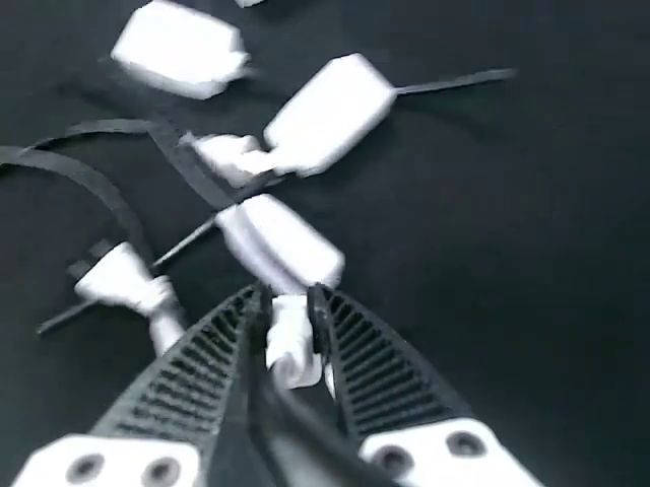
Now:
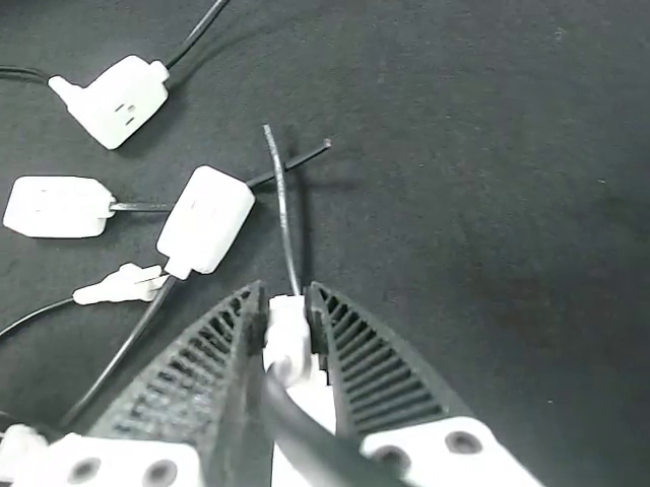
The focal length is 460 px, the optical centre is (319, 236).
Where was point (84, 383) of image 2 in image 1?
[159, 247]
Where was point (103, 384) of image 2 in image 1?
[178, 254]
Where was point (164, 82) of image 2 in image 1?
out of view
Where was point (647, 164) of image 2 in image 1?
out of view
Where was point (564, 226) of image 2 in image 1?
out of view
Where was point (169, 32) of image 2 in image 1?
out of view
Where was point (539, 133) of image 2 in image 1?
out of view
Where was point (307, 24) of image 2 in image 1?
out of view
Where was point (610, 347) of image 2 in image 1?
out of view
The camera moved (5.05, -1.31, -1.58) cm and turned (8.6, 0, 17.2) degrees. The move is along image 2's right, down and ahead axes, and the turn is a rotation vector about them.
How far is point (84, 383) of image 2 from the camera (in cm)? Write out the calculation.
Match in image 1: (159, 247)
Lens distortion: small
Corrected for the turn = (159, 247) rotated by (-8.6, 0, -17.2) degrees = (176, 364)
Shift in x = 176 - 84 = 92 px
Pixels from centre = 176 - 319 = -143 px
Depth = (focal length * move right - pixels from centre * move ahead) / shift = (460 * 5.05 - (-143) * (-1.58)) / 92 = (2323 - 225.94) / 92 = 2097.06 / 92 = 22.8 cm
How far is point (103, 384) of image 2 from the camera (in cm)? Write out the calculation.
Match in image 1: (178, 254)
Lens distortion: small
Corrected for the turn = (178, 254) rotated by (-8.6, 0, -17.2) degrees = (197, 365)
Shift in x = 197 - 103 = 94 px
Pixels from centre = 197 - 319 = -122 px
Depth = (focal length * move right - pixels from centre * move ahead) / shift = (460 * 5.05 - (-122) * (-1.58)) / 94 = (2323 - 192.76) / 94 = 2130.24 / 94 = 22.7 cm
